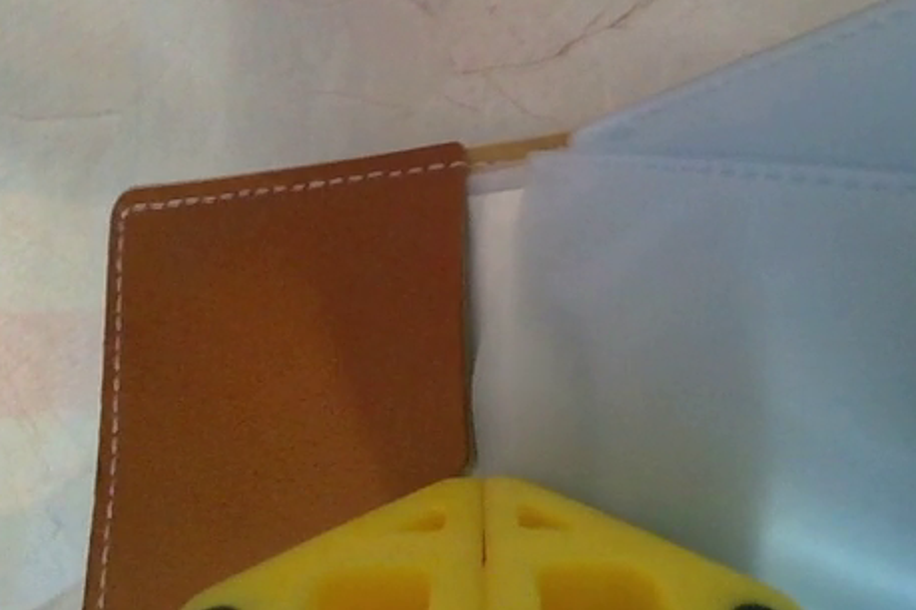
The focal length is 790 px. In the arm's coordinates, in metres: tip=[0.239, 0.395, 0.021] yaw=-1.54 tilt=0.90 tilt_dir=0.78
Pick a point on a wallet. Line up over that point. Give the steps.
Wallet: pixel (288, 363)
Spot straight below the gripper: (541, 506)
Gap right in the image ≈ -0.028 m
Gap up in the image ≈ 0.018 m
Image right, in the arm's axes = (cos(yaw), sin(yaw)) = (cos(-1.54), sin(-1.54)) = (0.031, -1.000)
Image up, in the arm's axes = (-sin(yaw), cos(yaw)) = (1.000, 0.031)
Move = gap right × image right + gap up × image up = -0.028 × (0.031, -1.000) + 0.018 × (1.000, 0.031) = (0.017, 0.029) m
New position = tip + move = (0.239, 0.395) + (0.017, 0.029) = (0.256, 0.424) m
Length of the move = √(0.017² + 0.029²) = 0.034 m
Lined up before the move (within 0.02 m)? 0.034 ≥ 0.02, so no
